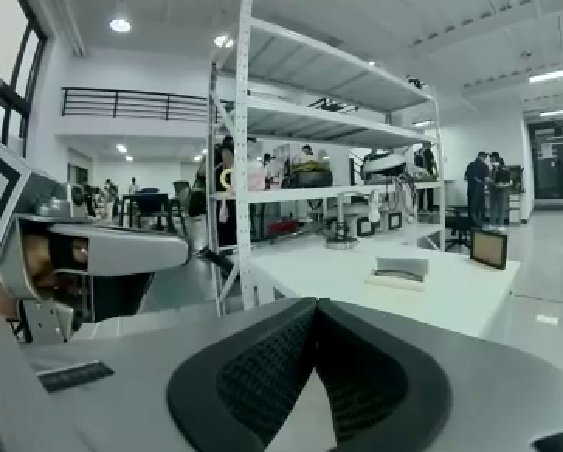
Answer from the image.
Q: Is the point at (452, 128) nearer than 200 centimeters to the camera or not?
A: no
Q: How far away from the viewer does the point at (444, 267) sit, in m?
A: 0.650 meters
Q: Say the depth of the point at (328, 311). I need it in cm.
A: 10.7 centimeters
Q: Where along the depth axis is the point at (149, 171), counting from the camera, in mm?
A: 5641 millimeters
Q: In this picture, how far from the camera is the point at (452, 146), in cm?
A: 405.8 centimeters
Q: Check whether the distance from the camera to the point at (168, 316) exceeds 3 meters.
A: no
